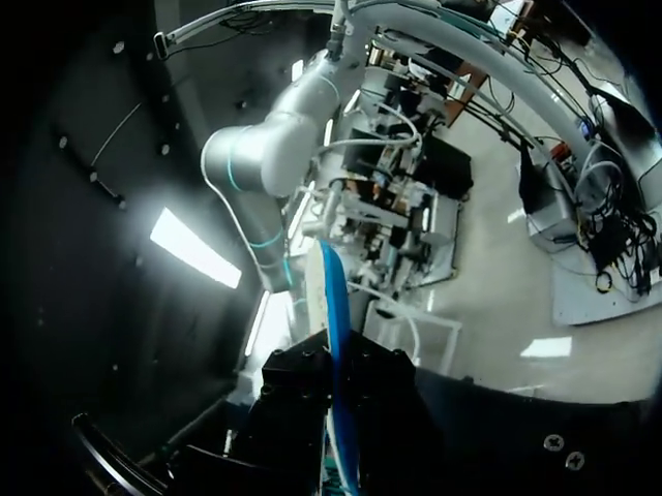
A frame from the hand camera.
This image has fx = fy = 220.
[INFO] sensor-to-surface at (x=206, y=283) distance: 12.8 feet
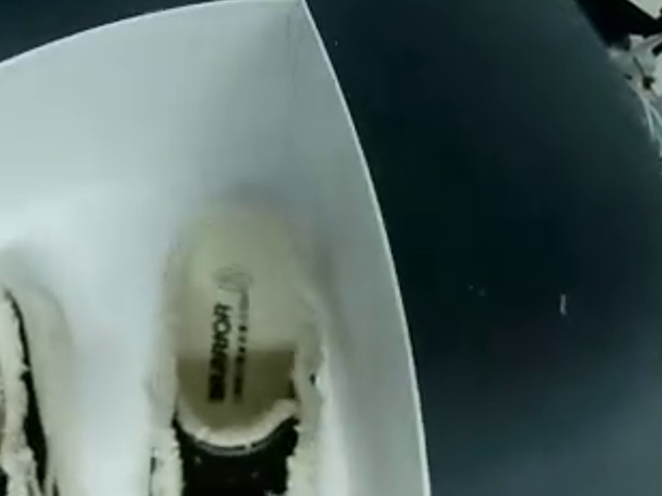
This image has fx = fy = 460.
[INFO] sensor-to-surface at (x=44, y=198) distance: 0.8 feet
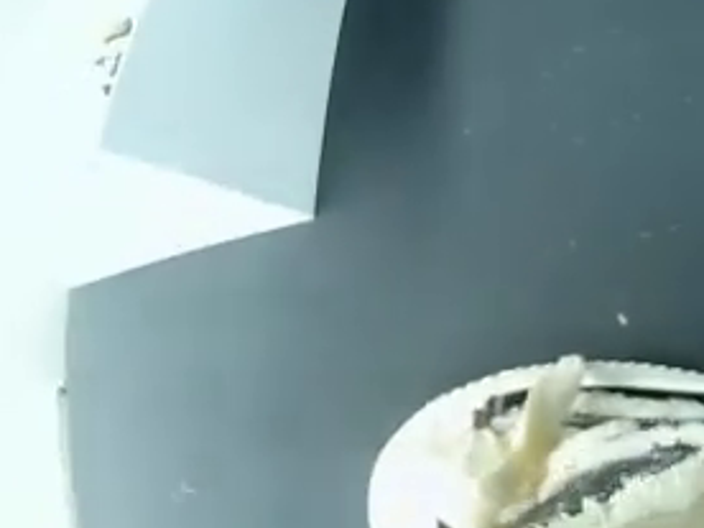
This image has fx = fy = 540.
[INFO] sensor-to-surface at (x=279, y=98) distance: 1.0 feet
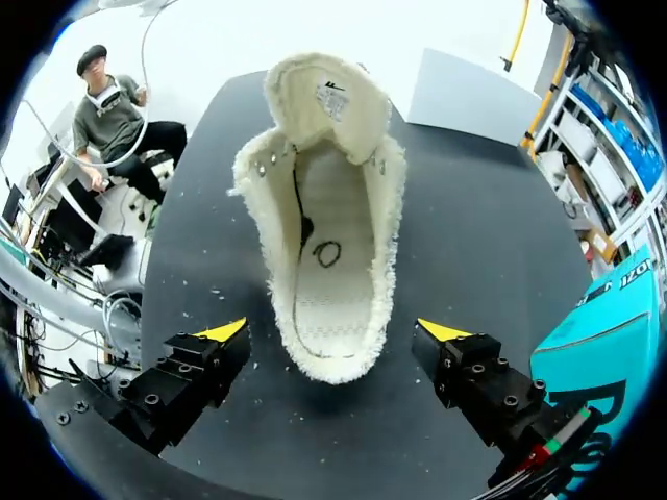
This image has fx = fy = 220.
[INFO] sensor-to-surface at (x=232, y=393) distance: 0.4 feet
